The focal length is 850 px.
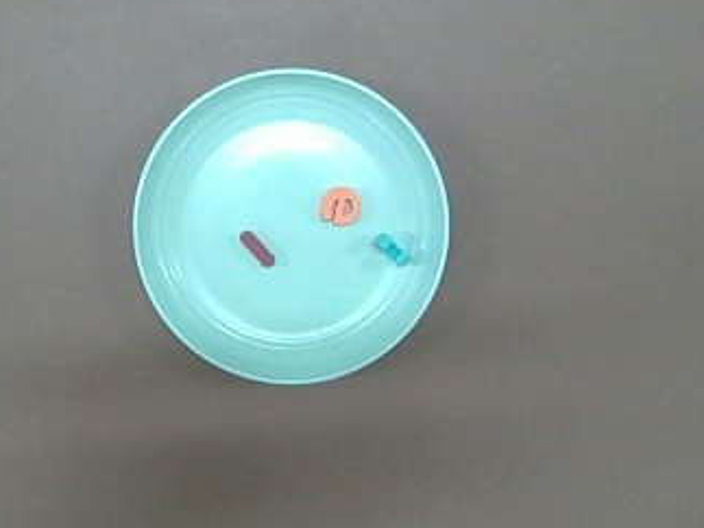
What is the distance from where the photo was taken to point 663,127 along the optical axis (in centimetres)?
57.0

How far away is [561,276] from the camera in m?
0.574

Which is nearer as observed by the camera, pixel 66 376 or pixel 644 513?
pixel 66 376

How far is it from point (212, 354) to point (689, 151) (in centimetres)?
33.7

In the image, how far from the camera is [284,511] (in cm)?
57.2

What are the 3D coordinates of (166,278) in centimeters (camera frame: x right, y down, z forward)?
(-11.7, 0.9, 52.5)

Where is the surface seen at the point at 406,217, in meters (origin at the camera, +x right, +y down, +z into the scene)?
(0.033, -0.030, 0.545)

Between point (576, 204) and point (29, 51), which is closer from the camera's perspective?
point (29, 51)

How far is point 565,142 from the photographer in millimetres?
564

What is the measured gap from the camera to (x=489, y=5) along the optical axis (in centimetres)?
54.8

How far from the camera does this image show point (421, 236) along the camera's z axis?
1.782 ft

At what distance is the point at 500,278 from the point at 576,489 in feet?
0.513

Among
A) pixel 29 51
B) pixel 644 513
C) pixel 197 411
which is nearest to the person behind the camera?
pixel 29 51

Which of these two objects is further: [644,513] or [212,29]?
[644,513]

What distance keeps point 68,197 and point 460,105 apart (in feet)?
0.853

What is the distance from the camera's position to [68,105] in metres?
0.524

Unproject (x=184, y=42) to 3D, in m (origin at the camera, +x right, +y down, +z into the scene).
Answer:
(-0.107, -0.141, 0.528)

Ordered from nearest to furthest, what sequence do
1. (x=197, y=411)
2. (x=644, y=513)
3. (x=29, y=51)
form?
(x=29, y=51)
(x=197, y=411)
(x=644, y=513)

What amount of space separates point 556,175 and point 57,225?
0.327 m

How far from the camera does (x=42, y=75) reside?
0.520m

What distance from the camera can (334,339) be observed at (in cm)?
54.9

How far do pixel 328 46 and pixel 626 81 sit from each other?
19.4 centimetres

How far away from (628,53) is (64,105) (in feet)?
1.195
